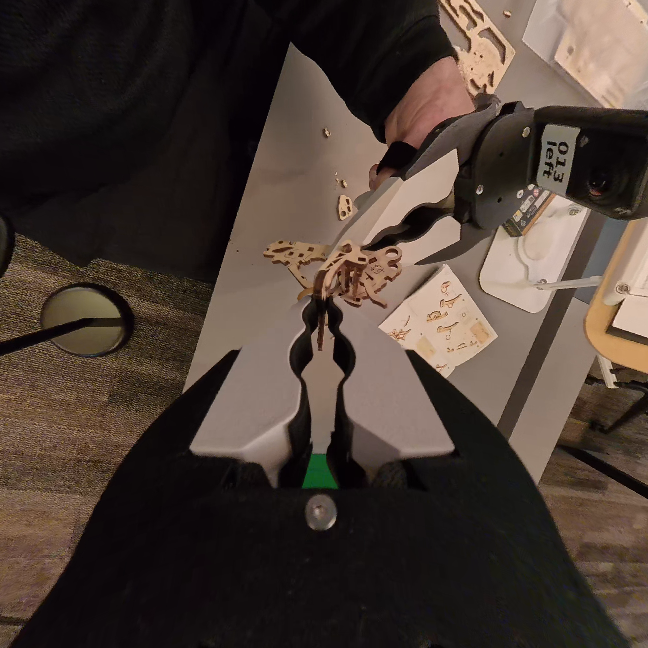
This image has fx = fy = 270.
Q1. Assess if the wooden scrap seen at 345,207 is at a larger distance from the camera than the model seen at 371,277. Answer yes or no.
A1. Yes.

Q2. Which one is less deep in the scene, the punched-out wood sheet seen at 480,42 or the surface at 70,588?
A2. The surface at 70,588.

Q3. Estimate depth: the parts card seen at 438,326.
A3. 0.447 m.

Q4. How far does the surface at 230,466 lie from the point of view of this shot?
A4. 0.060 m.

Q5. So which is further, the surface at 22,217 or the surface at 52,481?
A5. The surface at 52,481.

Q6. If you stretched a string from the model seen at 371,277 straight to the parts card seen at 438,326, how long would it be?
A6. 0.328 m.

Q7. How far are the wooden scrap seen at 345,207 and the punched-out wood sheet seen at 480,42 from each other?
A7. 0.304 m.

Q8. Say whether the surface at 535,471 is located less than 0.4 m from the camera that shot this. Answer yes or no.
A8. No.

